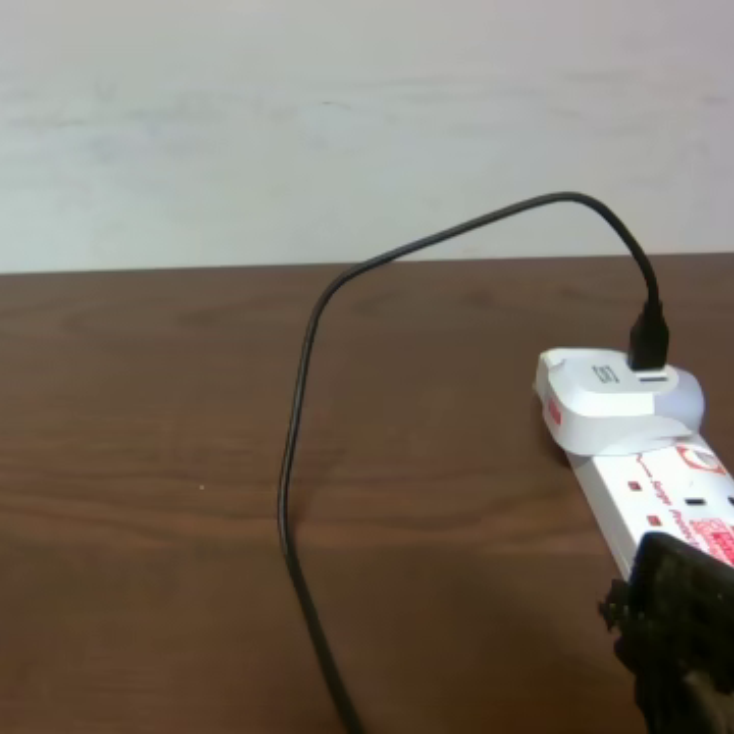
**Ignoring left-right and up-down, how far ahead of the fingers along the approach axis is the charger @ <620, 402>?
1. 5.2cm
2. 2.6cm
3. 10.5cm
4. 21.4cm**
4. 21.4cm

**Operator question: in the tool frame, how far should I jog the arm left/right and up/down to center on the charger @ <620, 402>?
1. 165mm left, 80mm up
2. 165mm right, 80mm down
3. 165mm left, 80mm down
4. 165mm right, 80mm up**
2. 165mm right, 80mm down

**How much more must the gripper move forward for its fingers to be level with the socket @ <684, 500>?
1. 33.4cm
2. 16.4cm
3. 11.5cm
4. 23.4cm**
2. 16.4cm

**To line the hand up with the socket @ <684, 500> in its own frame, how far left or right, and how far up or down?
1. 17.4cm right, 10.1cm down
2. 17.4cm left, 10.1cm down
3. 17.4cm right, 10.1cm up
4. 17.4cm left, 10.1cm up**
1. 17.4cm right, 10.1cm down

